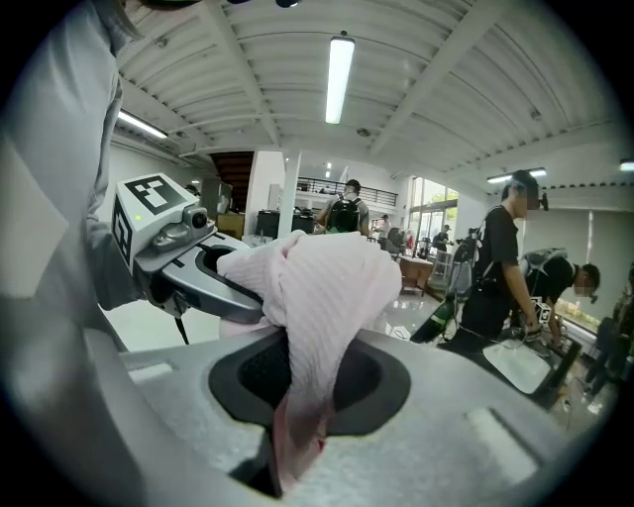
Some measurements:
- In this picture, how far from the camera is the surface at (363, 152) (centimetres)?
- About 264.6 cm.
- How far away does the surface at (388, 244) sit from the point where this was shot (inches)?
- About 133.7 in.
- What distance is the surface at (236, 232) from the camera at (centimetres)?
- About 304.8 cm.
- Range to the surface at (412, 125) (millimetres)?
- About 1595 mm.
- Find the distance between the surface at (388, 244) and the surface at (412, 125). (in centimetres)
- About 250.7 cm.
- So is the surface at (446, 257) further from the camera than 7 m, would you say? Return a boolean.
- False
